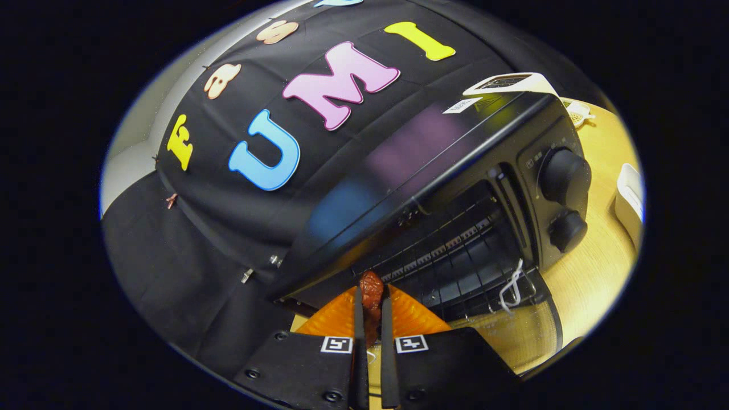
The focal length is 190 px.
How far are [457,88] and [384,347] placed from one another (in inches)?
31.10

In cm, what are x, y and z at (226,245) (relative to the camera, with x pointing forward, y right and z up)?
(88.6, -89.2, -23.6)

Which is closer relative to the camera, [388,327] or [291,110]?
[388,327]

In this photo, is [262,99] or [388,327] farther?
[262,99]

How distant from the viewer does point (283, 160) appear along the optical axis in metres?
0.663

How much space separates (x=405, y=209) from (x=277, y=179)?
750 mm

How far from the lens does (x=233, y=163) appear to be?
25.92 inches

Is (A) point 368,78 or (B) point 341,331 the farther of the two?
(A) point 368,78

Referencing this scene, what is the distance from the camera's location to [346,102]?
54.7 centimetres

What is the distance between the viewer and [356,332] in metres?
0.077

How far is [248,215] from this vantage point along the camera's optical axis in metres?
0.787

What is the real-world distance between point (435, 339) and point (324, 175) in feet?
2.310

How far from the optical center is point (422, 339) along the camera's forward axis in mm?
62

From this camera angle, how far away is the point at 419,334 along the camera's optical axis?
0.073m

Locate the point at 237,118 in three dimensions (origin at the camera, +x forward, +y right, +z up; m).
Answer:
(0.550, -0.575, 0.467)

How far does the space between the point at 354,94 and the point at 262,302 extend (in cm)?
125.2

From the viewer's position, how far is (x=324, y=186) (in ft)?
2.352
